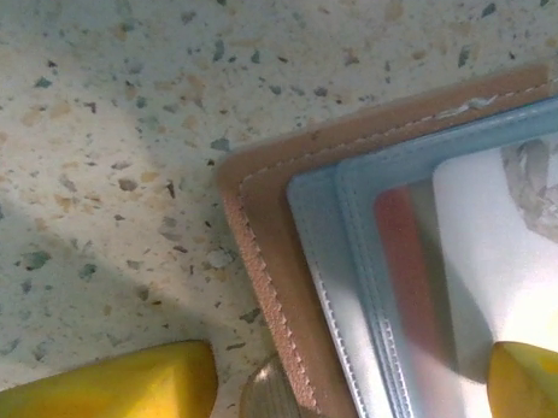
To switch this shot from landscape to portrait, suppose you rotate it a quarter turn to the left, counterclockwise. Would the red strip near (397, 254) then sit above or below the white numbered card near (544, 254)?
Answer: below
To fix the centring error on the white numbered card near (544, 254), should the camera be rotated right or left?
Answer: right
